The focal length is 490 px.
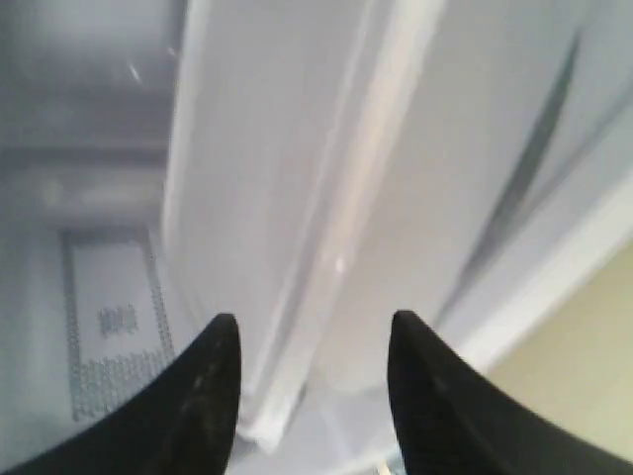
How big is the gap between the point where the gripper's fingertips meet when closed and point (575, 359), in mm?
114

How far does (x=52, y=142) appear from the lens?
32.2cm

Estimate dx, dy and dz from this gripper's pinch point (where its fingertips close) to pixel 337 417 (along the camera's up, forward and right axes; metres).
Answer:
(-0.068, 0.123, 0.012)

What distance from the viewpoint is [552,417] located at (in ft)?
0.621

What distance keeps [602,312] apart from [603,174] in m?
0.062

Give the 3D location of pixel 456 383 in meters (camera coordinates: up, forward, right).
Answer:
(-0.028, 0.084, 0.024)

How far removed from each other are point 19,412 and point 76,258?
0.357 feet

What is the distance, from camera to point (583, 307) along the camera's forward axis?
17.6 centimetres

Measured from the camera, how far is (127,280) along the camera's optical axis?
0.301 meters

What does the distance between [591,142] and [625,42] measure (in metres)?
0.024

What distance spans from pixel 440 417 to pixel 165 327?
0.753ft

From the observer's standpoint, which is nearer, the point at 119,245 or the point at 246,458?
the point at 246,458

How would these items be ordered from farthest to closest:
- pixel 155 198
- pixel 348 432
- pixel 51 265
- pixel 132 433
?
pixel 155 198, pixel 51 265, pixel 348 432, pixel 132 433

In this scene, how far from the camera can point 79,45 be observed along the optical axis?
0.309 metres

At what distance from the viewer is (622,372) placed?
0.164m

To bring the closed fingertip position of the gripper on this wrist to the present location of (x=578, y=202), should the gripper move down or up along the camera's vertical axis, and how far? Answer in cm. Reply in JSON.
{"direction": "up", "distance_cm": 3.6}

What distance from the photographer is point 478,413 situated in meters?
0.075

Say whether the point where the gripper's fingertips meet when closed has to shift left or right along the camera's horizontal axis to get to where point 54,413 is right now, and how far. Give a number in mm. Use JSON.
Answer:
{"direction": "left", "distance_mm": 116}

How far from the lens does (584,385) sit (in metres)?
0.177

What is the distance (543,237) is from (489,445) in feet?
0.312

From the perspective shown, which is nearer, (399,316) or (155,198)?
(399,316)

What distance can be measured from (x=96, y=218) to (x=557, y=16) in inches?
11.67

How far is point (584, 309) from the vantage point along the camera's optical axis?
0.175 meters

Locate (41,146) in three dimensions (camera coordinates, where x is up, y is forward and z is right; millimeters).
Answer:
(45, 318, -177)

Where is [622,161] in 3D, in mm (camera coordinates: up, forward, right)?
(14, 129, 81)

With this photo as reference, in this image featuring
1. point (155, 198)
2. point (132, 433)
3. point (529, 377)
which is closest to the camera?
point (132, 433)
